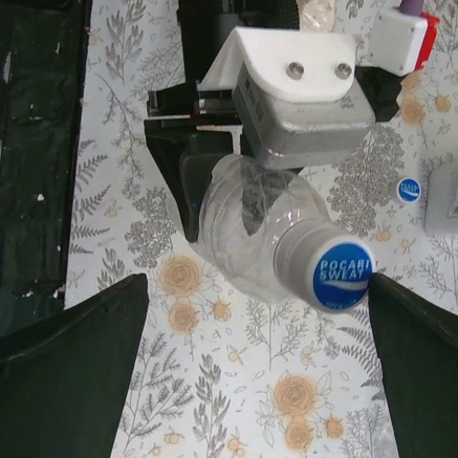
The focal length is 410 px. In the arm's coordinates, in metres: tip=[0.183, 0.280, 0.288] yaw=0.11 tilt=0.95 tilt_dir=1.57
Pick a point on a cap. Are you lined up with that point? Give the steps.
Cap: pixel (324, 263)
Spot straight below the gripper: (245, 279)
Offset right in the image ≈ 0.021 m
Offset up in the image ≈ 0.007 m
Image right, in the arm's axes = (cos(yaw), sin(yaw)) = (cos(0.11), sin(0.11)) = (0.994, 0.110)
Image up, in the arm's axes = (-sin(yaw), cos(yaw)) = (-0.110, 0.994)
Move = offset right × image right + offset up × image up = 0.021 × (0.994, 0.110) + 0.007 × (-0.110, 0.994) = (0.020, 0.009) m
Goal = tip + move = (0.183, 0.280) + (0.020, 0.009) = (0.203, 0.289) m
Distance to move = √(0.020² + 0.009²) = 0.022 m
Lined up (within 0.02 m)? 0.022 ≥ 0.02, so no
